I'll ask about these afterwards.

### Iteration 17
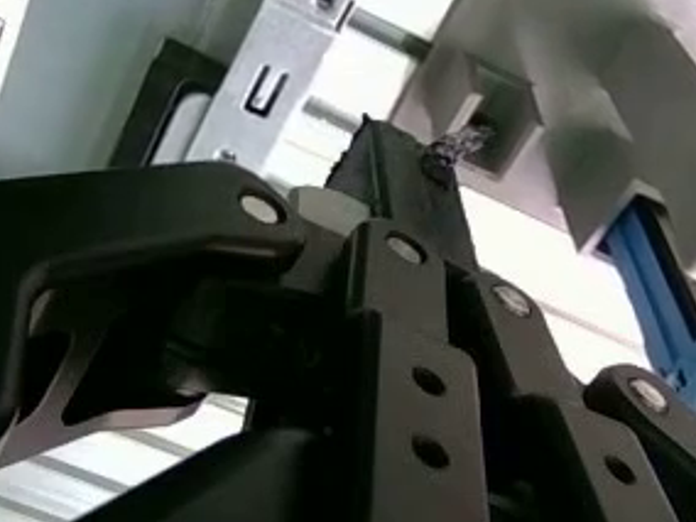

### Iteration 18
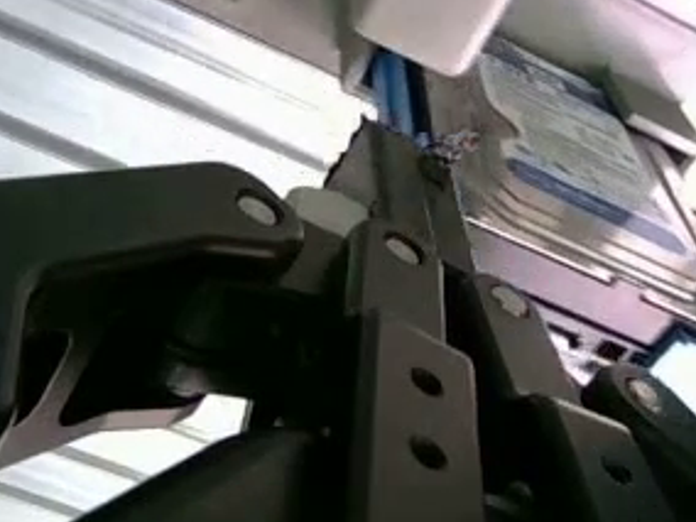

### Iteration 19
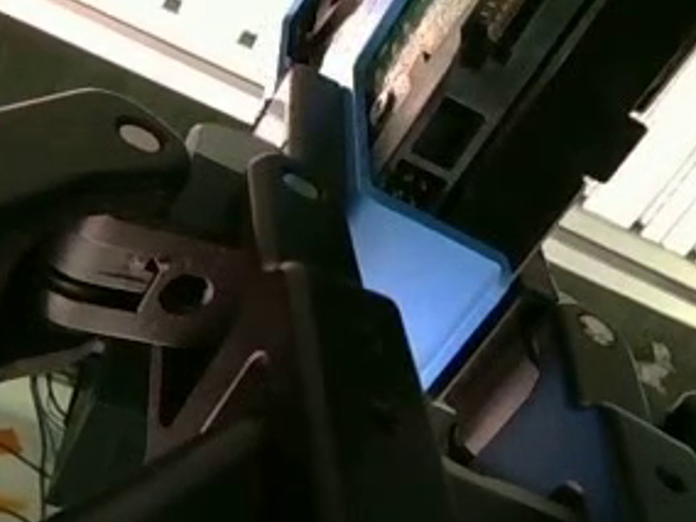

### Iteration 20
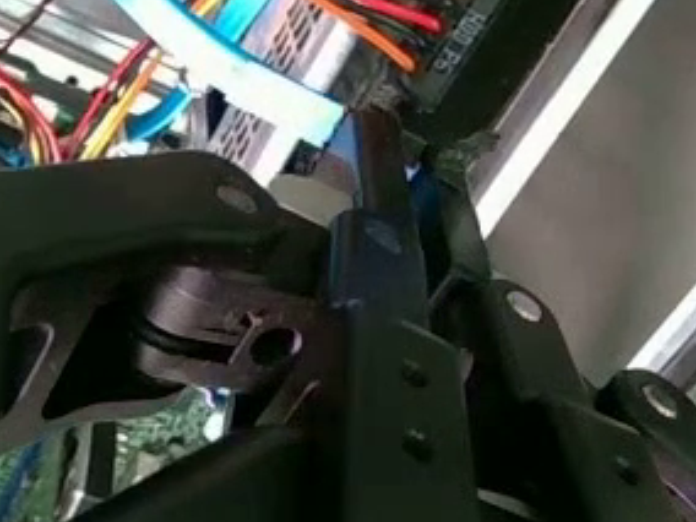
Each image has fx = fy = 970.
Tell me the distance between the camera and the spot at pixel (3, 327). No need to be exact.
approx. 8 centimetres
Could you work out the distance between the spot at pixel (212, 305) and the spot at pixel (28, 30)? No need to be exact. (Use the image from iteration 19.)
approx. 131 centimetres
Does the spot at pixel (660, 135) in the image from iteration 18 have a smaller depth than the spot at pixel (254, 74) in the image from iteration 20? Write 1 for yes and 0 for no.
0
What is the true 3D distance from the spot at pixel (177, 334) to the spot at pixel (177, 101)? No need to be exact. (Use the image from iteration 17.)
approx. 10 centimetres
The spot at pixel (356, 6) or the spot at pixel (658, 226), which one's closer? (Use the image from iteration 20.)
the spot at pixel (356, 6)
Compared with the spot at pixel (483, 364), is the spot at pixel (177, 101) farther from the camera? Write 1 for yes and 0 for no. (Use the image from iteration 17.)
1
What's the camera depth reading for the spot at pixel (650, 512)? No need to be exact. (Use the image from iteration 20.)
approx. 9 centimetres
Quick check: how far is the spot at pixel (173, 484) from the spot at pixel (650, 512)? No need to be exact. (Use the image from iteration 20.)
approx. 4 centimetres
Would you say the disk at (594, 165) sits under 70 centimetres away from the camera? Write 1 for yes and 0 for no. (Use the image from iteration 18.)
1
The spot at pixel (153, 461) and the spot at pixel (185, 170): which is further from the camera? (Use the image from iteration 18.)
the spot at pixel (153, 461)
